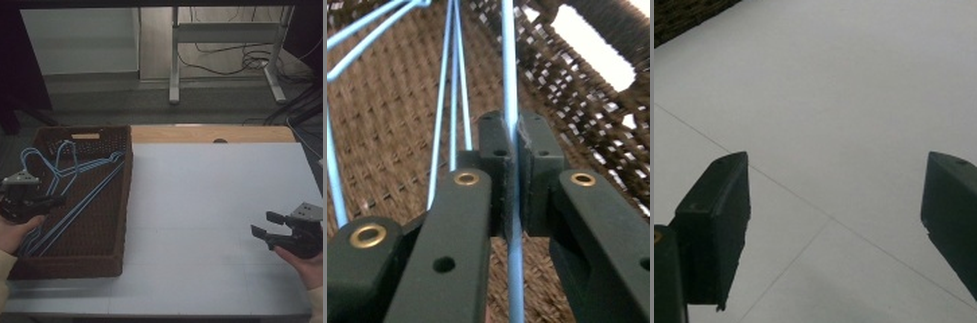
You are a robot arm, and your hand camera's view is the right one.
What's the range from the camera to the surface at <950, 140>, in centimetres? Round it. Roughly 22 cm from the viewpoint.
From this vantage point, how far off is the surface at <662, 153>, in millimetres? Close to 243 mm.
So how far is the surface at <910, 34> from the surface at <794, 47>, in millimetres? Around 111 mm, point to point.
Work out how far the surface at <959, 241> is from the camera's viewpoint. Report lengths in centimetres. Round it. Its depth is about 9 cm.
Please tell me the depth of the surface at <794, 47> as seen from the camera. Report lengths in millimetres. That's 320 mm.
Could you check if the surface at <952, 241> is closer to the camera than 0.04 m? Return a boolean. false
